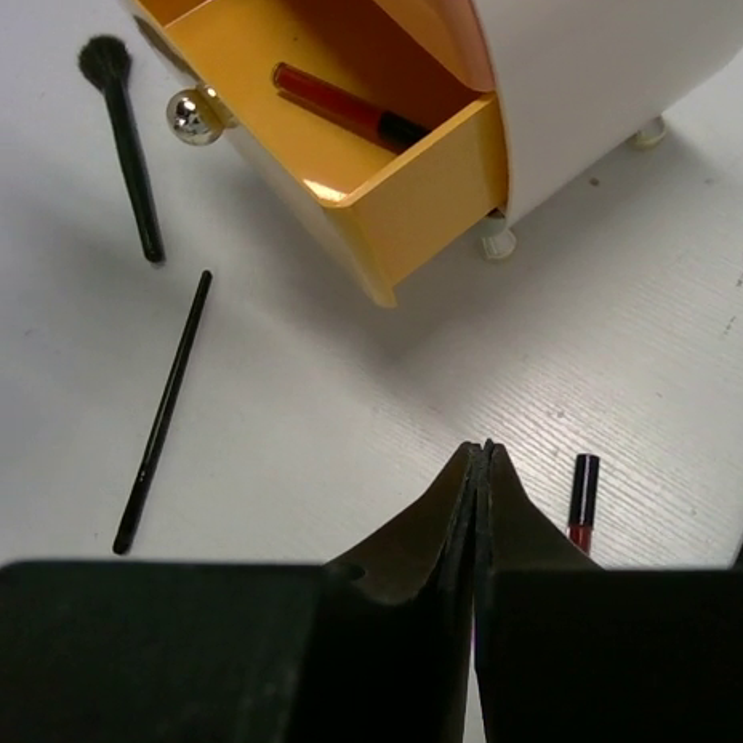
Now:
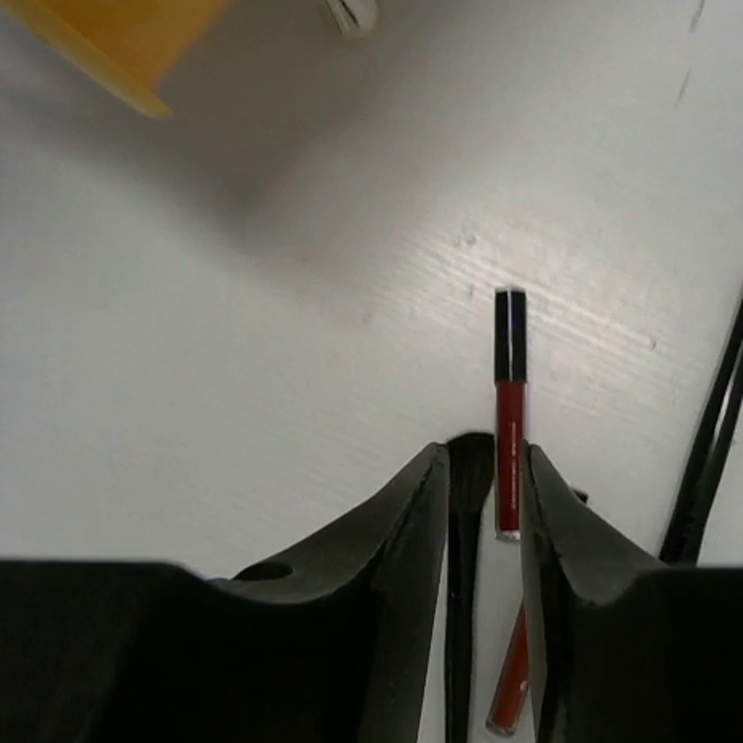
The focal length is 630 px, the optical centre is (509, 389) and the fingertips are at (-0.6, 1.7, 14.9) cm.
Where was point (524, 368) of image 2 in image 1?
[592, 517]
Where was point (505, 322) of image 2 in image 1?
[581, 479]
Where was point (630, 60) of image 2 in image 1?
[692, 299]
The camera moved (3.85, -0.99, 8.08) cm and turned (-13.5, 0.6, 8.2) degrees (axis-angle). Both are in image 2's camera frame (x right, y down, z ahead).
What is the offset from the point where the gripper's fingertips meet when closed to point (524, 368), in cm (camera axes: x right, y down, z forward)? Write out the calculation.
In image 1: (592, 517)
Lens distortion: small
Corrected for the turn = (592, 517) rotated by (13.5, -0.6, -8.2) degrees = (590, 355)
Parallax in x = 590 - 524 = 66 px
Pixels from centre = 590 - 509 = 81 px
Depth = (focal length * move right - pixels from centre * move ahead) / parallax = (630 * 3.85 - 81 * 8.08) / 66 = (2425.5 - 654.48) / 66 = 1771.02 / 66 = 26.8 cm
Right of the camera = (x - centre x) * depth / focal length = (524 - 509) * 26.8 / 630 = 0.6 cm
Down from the camera = (y - centre y) * depth / focal length = (368 - 389) * 26.8 / 630 = -0.9 cm
From the fingertips = (right, down, depth) - fingertips = (0.6, -0.9, 26.8) - (-0.6, 1.7, 14.9) = (1.2, -2.6, 11.9) cm
Between the fingers? no
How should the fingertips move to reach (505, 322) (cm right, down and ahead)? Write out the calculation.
In image 1: (581, 479)
Lens distortion: small
Corrected for the turn = (581, 479) rotated by (13.5, -0.6, -8.2) degrees = (575, 320)
Parallax in x = 575 - 505 = 70 px
Pixels from centre = 575 - 509 = 66 px
Depth = (focal length * move right - pixels from centre * move ahead) / parallax = (630 * 3.85 - 66 * 8.08) / 70 = (2425.5 - 533.28) / 70 = 1892.22 / 70 = 27.0 cm
Right of the camera = (x - centre x) * depth / focal length = (505 - 509) * 27.0 / 630 = -0.2 cm
Down from the camera = (y - centre y) * depth / focal length = (322 - 389) * 27.0 / 630 = -2.9 cm
From the fingertips = (right, down, depth) - fingertips = (-0.2, -2.9, 27.0) - (-0.6, 1.7, 14.9) = (0.4, -4.6, 12.1) cm
Between the fingers? no
